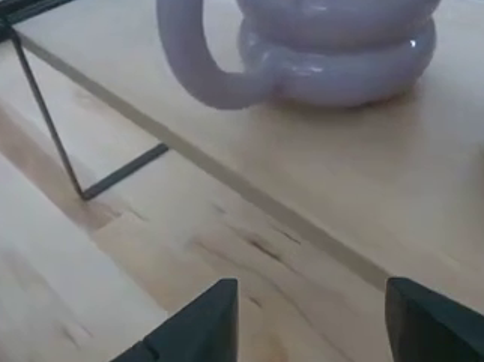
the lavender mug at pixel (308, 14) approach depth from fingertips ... 0.103 metres
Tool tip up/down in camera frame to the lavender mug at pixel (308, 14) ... up
